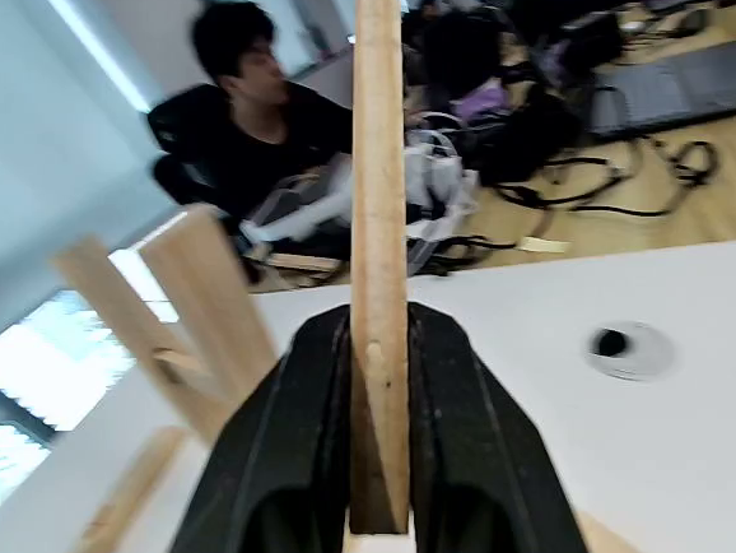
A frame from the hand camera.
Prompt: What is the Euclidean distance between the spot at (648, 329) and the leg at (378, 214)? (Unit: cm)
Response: Around 27.9 centimetres.

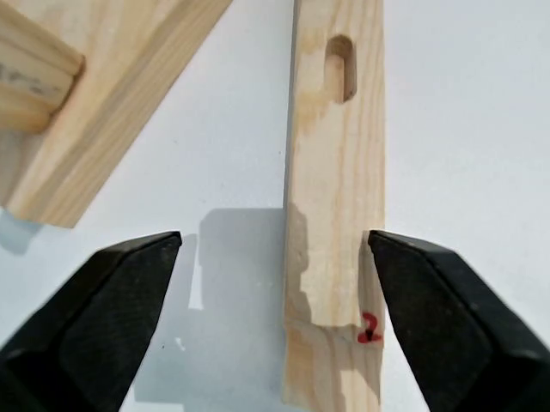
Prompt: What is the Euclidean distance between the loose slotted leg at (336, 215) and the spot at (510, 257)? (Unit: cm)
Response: Around 8.2 centimetres.

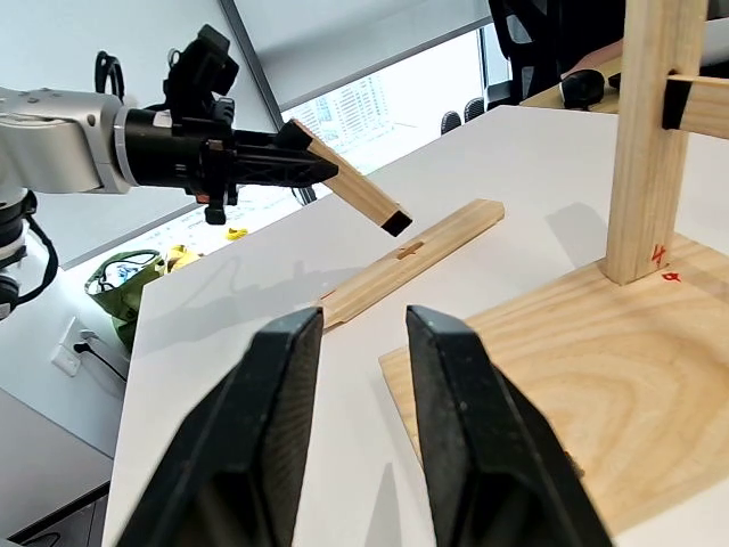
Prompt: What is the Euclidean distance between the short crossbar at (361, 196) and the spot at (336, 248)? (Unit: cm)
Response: Around 16.9 centimetres.

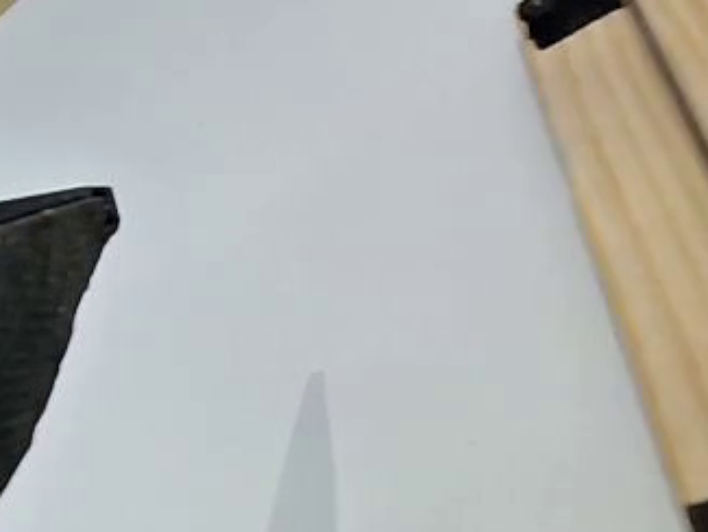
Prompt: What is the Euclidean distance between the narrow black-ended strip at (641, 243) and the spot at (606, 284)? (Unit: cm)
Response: Around 1.0 centimetres.

